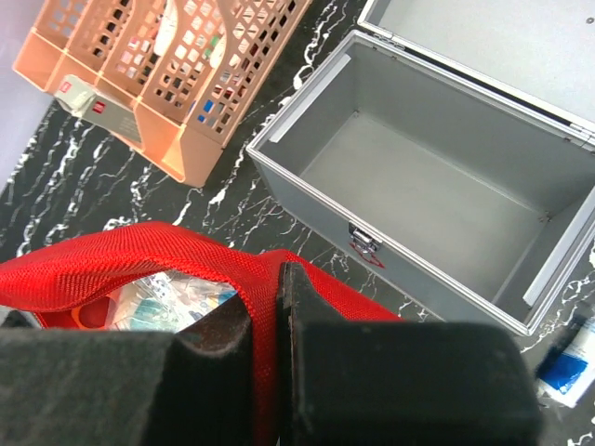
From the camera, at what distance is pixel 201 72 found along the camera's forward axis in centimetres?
50.7

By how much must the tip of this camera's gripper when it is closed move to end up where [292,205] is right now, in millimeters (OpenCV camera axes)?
(2, -37, 218)

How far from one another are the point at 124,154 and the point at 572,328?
0.617m

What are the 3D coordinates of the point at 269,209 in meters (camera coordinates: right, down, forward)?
(-0.038, -0.022, 0.475)

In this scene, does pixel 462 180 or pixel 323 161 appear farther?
pixel 323 161

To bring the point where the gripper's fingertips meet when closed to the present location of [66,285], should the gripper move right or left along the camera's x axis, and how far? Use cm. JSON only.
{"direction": "left", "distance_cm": 8.1}

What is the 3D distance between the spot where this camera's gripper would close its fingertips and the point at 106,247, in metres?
0.064

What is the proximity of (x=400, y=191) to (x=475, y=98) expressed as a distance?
132 mm

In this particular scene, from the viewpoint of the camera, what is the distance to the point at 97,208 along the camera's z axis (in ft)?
1.882

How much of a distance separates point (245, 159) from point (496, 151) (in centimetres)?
30.0

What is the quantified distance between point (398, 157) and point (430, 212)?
0.073 m

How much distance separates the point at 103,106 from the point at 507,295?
0.472m

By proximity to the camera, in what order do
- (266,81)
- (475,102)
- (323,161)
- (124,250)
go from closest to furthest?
1. (124,250)
2. (475,102)
3. (323,161)
4. (266,81)

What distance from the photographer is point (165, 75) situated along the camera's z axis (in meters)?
0.479

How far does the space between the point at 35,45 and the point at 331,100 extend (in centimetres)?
46.7

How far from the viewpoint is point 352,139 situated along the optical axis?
43.9 centimetres

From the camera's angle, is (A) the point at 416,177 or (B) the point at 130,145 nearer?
(A) the point at 416,177

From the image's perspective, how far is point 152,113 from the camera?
47.6 cm

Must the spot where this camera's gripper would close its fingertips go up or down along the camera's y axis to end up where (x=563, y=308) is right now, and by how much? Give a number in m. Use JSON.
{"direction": "down", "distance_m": 0.066}

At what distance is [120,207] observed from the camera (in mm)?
558

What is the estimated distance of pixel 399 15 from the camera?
1.157 feet

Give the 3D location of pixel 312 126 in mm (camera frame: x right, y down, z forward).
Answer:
(15, -101, 370)

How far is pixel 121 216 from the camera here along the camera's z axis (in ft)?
1.824

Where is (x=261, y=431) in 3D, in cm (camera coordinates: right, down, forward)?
(-0.8, 4.7, 8.3)

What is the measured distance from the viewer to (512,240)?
37.2 centimetres

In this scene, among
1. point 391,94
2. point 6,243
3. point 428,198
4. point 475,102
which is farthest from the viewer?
point 6,243

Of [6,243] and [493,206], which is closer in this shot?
[493,206]
